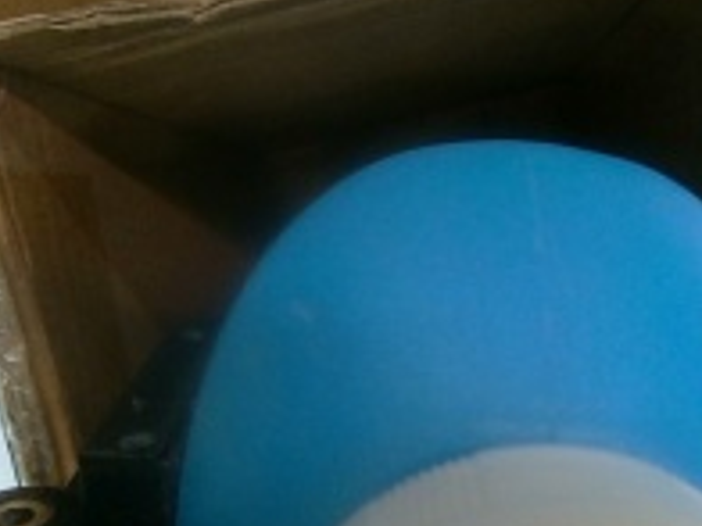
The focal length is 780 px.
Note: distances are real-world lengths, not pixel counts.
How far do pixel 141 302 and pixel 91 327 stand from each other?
0.76 inches

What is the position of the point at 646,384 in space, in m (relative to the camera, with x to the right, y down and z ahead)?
(0.026, 0.011, 0.068)

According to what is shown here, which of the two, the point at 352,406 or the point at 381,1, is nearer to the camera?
the point at 352,406

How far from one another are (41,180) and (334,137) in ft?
0.439

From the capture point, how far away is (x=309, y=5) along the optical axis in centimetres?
9.0

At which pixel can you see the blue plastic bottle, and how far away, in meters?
(513, 409), 0.066 meters

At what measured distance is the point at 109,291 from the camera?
95 millimetres

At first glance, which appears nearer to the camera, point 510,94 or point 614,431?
point 614,431

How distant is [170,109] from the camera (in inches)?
5.48

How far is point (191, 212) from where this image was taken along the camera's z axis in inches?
6.31

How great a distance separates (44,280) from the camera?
9.7 cm

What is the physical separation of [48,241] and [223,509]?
0.047 metres

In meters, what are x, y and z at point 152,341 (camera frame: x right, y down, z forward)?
(-0.027, 0.011, 0.107)

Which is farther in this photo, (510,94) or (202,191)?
(510,94)

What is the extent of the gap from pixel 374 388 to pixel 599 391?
20 mm

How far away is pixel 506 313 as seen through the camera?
70 millimetres

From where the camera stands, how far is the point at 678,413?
0.220ft

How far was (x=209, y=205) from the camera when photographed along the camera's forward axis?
17.3cm
